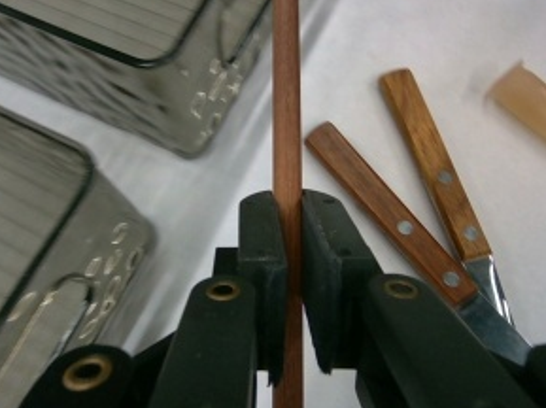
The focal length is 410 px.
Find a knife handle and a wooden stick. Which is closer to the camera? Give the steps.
Knife handle: at (352, 172), depth ≈ 18.6 cm
Wooden stick: at (288, 187), depth ≈ 9.3 cm
Compare the depths: 9.3 < 18.6
Closer to the camera: wooden stick
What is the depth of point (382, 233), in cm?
18.7
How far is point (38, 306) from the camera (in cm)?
12.1
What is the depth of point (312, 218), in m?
0.088
